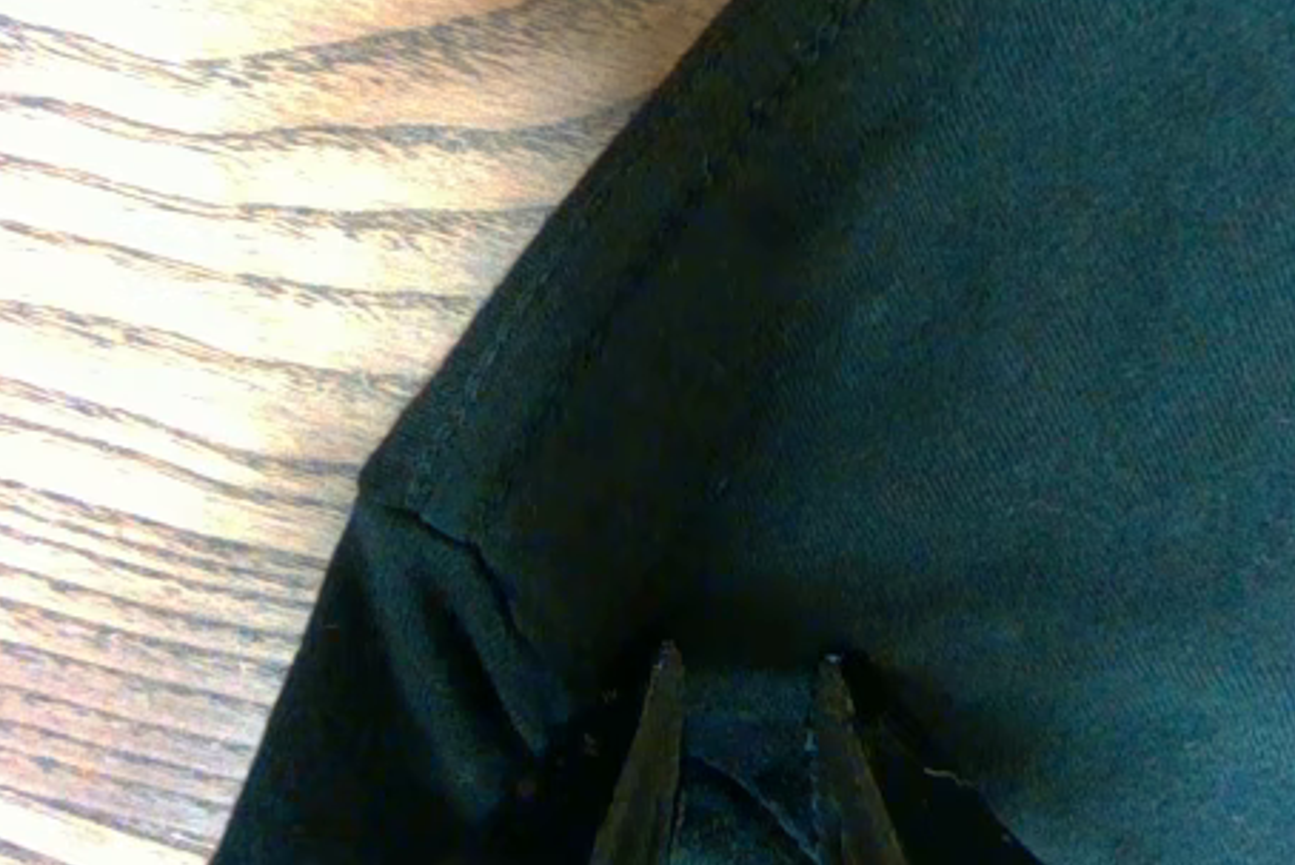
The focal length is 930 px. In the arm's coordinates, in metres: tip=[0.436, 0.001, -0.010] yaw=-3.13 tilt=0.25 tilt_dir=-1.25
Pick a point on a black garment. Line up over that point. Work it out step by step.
Black garment: pixel (1056, 358)
Spot straight below the gripper: (748, 661)
Gap right in the image ≈ 0.029 m
Gap up in the image ≈ 0.035 m
Image right, in the arm's axes = (cos(yaw), sin(yaw)) = (cos(-3.13), sin(-3.13)) = (-1.000, -0.012)
Image up, in the arm's axes = (-sin(yaw), cos(yaw)) = (0.012, -1.000)
Move = gap right · image right + gap up · image up = 0.029 · (-1.000, -0.012) + 0.035 · (0.012, -1.000) = (-0.029, -0.035) m
New position = tip + move = (0.436, 0.001) + (-0.029, -0.035) = (0.407, -0.034) m
Length of the move = √((-0.029)² + (-0.035)²) = 0.045 m
Already lined up (within 0.02 m)? 0.045 ≥ 0.02, so no
